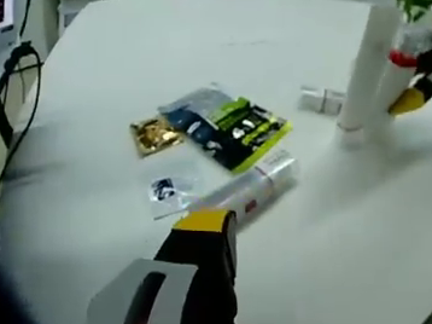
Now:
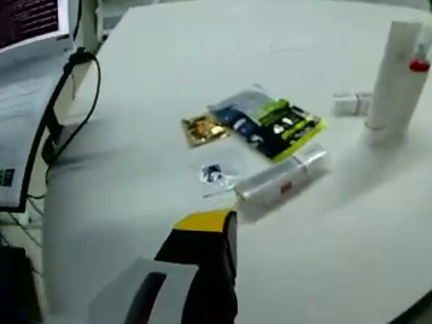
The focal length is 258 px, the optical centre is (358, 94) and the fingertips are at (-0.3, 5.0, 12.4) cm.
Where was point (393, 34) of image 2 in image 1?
[372, 22]
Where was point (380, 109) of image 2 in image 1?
[355, 106]
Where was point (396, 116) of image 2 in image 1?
[373, 114]
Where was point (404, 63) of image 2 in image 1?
[383, 54]
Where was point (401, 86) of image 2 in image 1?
[378, 80]
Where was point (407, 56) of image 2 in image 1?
[385, 46]
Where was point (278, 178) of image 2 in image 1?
[241, 193]
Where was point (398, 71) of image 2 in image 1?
[376, 64]
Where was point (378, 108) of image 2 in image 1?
[352, 105]
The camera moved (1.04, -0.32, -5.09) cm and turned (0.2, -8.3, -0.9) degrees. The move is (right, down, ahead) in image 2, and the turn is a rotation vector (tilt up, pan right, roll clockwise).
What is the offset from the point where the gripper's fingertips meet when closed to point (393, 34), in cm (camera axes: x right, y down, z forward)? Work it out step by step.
Same point in image 1: (372, 22)
Lens distortion: small
With the camera's turn undone = (372, 22) rotated by (-0.2, 8.3, 0.9) degrees = (411, 22)
Parallax in x = 411 − 393 = 18 px
Pixels from centre = 411 − 358 = 53 px
Depth = (focal length × move right − pixels from centre × move ahead) / parallax = (258 × 1.04 − 53 × (-5.09)) / 18 = (268.32 − (-269.77)) / 18 = 538.09 / 18 = 29.9 cm
Right of the camera ≈ 4.2 cm
Down from the camera ≈ -7.1 cm
From the fingertips = (right, down, depth) − fingertips = (4.2, -7.1, 29.9) − (-0.3, 5.0, 12.4) = (4.5, -12.1, 17.5) cm
If I closed now, would that point be between the fingertips? no
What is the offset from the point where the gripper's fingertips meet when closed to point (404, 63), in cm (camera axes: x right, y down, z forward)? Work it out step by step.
Same point in image 1: (383, 54)
Lens distortion: small
With the camera's turn undone = (383, 54) rotated by (-0.2, 8.3, 0.9) degrees = (422, 55)
Parallax in x = 422 − 404 = 18 px
Pixels from centre = 422 − 358 = 64 px
Depth = (focal length × move right − pixels from centre × move ahead) / parallax = (258 × 1.04 − 64 × (-5.09)) / 18 = (268.32 − (-325.76)) / 18 = 594.08 / 18 = 33.0 cm
Right of the camera = (x − centre x) × depth / focal length = (404 − 358) × 33.0 / 258 = 5.9 cm
Down from the camera = (y − centre y) × depth / focal length = (63 − 94) × 33.0 / 258 = -4.0 cm
From the fingertips = (right, down, depth) − fingertips = (5.9, -4.0, 33.0) − (-0.3, 5.0, 12.4) = (6.2, -9.0, 20.6) cm
If I closed now, would that point be between the fingertips? no
